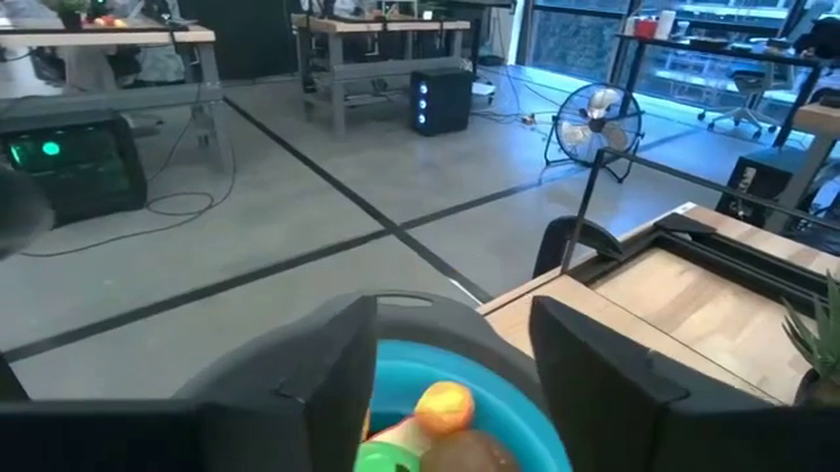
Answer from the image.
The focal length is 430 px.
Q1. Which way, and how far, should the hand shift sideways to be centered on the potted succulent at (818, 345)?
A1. right 267 mm

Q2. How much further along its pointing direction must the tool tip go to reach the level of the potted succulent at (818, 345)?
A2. 157 mm

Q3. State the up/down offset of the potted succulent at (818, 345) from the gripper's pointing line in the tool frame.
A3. down 115 mm

